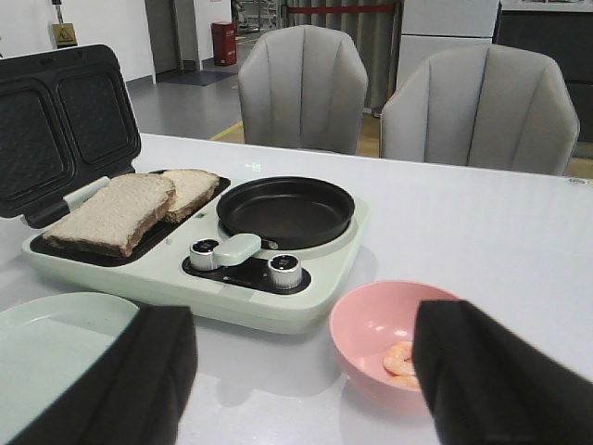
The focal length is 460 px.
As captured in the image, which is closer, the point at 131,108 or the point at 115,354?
the point at 115,354

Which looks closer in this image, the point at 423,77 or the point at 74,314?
the point at 74,314

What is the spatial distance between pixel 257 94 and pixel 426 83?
70.4 cm

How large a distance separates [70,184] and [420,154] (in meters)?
0.962

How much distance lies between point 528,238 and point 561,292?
12.0cm

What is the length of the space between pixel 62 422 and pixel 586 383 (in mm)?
80

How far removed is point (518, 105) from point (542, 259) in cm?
74.1

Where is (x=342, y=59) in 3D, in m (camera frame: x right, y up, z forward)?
(0.179, 0.563, 1.696)

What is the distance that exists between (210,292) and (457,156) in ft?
3.430

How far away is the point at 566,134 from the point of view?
1.072 metres

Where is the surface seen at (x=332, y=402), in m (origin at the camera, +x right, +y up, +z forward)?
(0.032, -0.159, 0.382)

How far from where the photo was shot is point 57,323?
0.466 metres

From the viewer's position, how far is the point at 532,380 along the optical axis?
0.071 m

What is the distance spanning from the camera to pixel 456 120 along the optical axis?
1267 millimetres

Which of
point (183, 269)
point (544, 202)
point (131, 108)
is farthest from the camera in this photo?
point (544, 202)

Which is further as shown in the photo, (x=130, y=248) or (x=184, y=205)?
(x=184, y=205)

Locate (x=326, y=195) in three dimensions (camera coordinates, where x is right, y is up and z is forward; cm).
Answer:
(4.2, 2.2, 58.9)

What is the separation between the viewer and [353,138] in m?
1.737

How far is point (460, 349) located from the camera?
0.085 metres

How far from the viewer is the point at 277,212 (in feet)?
1.869

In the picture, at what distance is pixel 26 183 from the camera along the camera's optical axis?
0.527 metres

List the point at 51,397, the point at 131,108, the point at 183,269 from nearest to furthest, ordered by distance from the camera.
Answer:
the point at 51,397
the point at 183,269
the point at 131,108

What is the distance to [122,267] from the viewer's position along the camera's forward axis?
460 mm
